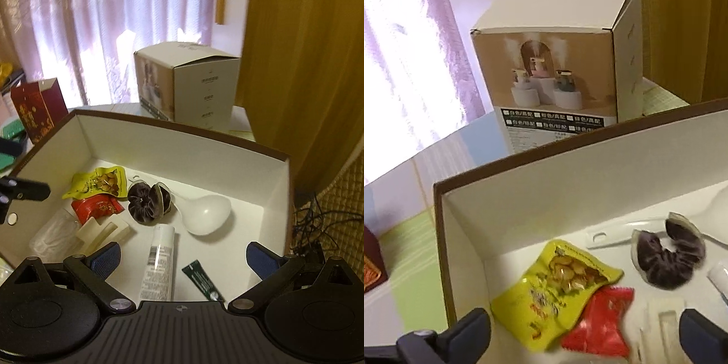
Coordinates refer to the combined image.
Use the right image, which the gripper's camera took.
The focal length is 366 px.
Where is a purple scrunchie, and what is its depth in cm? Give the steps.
Location: (669, 256)
Edge pixels: (636, 269), (703, 237)
Span in pixels = √((703 - 636)² + (269 - 237)²) = 74 px
True span ≈ 6.3 cm
Distance from the camera = focal length × true span / span in pixels = 366 × 6.3 / 74 = 31.2 cm
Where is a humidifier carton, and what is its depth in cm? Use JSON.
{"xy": [554, 61], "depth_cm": 29.1}
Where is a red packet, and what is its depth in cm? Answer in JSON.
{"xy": [601, 326], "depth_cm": 27.8}
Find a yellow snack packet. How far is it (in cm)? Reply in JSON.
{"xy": [559, 291], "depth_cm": 31.3}
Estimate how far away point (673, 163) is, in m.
0.334
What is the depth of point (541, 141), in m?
0.381
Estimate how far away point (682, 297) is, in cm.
31.6
